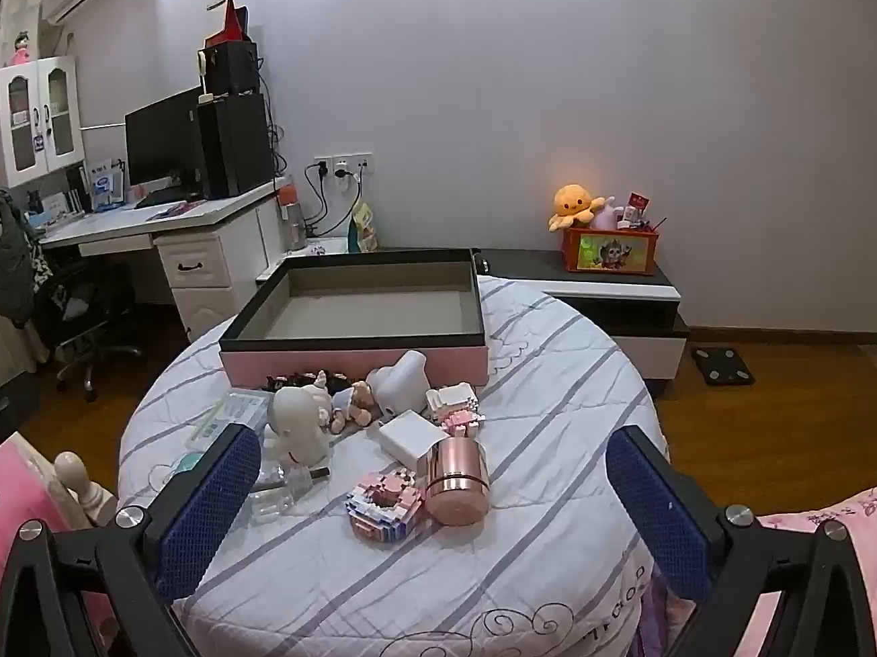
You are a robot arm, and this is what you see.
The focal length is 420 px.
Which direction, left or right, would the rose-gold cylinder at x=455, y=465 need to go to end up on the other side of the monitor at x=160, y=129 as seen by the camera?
Left.
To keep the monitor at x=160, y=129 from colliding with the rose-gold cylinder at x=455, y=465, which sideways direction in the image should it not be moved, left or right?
Right.
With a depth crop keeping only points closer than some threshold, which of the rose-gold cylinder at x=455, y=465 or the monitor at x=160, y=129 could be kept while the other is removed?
The rose-gold cylinder.
